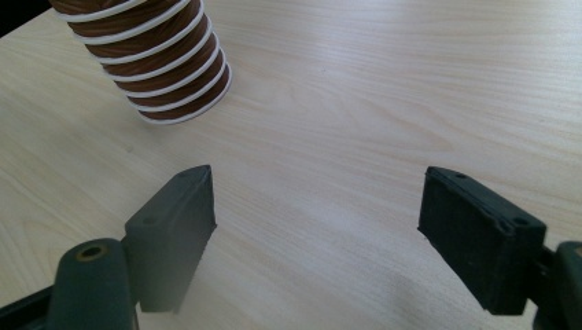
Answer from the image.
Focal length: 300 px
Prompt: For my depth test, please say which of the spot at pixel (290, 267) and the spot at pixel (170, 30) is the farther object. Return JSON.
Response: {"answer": "spot at pixel (170, 30)"}

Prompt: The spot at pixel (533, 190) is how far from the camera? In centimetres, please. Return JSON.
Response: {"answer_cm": 14.8}

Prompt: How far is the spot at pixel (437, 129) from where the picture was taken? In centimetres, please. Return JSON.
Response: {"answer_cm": 18.1}

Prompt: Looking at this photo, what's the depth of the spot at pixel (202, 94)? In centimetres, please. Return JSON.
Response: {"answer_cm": 22.6}

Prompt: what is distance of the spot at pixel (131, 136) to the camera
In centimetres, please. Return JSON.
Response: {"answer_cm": 23.7}

